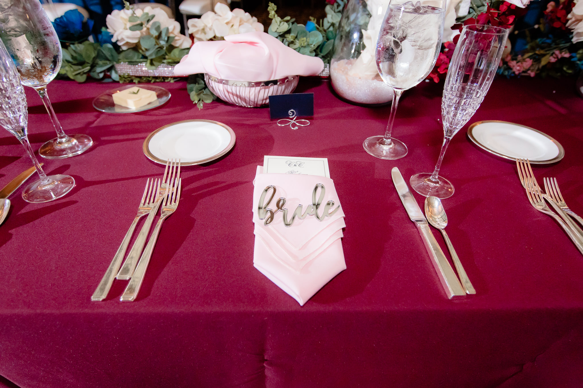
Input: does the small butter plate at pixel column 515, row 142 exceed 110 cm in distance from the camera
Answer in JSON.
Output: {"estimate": false}
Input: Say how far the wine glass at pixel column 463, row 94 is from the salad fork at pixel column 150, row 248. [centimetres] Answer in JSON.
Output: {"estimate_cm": 43.0}
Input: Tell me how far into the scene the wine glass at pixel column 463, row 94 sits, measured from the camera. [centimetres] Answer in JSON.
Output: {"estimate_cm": 48.3}
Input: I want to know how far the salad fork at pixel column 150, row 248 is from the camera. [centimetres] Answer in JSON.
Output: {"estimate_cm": 41.4}
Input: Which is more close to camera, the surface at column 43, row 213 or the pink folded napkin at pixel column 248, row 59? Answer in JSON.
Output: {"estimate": "surface at column 43, row 213"}
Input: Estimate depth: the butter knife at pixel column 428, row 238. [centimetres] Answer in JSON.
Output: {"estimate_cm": 43.6}
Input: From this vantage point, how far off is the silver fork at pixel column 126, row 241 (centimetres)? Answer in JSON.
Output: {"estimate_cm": 42.0}
